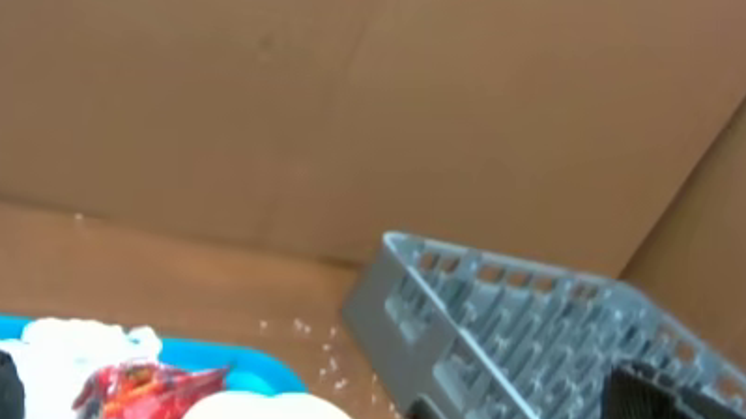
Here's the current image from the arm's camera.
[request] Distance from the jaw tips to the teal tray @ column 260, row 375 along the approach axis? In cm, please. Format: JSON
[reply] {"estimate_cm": 32}
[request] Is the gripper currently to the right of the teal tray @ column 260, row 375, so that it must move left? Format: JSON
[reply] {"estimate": true}
